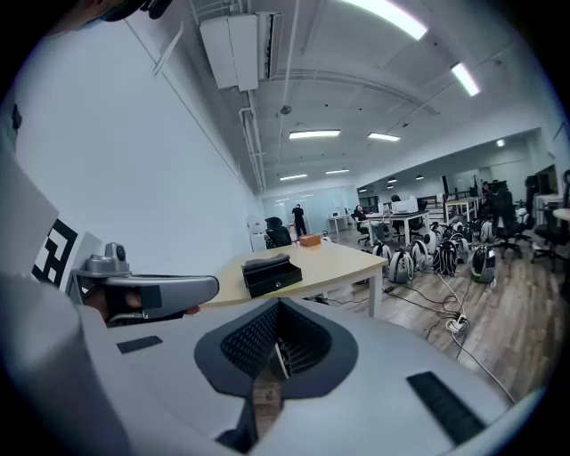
(1) Camera-to-point at 346,248 range, in feet? Reply in plain English.
Solution: Estimated at 3.0 ft.
(2) distance camera the point at 385,142
Report lengths in feet. Reply in plain English.
Solution: Depth: 12.0 ft.
(3) Distance of the point at 259,158 from the lens, in feet? Reply in plain English.
Solution: I'd estimate 10.1 ft.
(4) Depth estimate for the point at 366,182, please. Report lengths in feet. Reply in plain English.
Solution: The point at 366,182 sits about 15.0 ft away.
(5) How much distance separates the camera from the point at 391,308, in feet? Reply in plain English.
Solution: Roughly 3.3 ft from the viewpoint.
(6) Give me the range from the camera to the point at 209,203. Report lengths in feet. Reply in plain English.
Solution: It's about 3.8 ft away.
